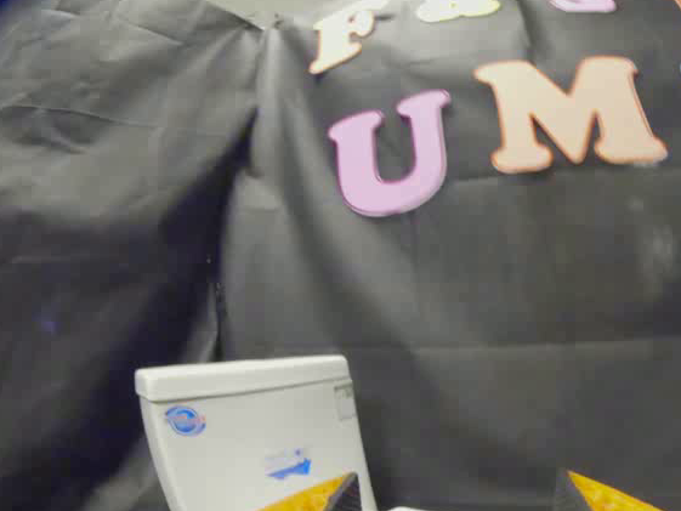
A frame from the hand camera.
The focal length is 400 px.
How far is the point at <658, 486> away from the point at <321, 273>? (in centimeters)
89.1 cm or so.
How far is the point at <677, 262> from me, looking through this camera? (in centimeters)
Approximately 53.8 cm.
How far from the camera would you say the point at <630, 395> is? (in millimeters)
Around 529 mm.
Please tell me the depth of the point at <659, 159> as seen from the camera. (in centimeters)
The camera is 57.4 cm from the point at <659, 159>.
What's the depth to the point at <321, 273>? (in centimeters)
It's roughly 91.8 cm from the lens.
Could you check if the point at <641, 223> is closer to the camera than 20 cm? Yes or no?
no
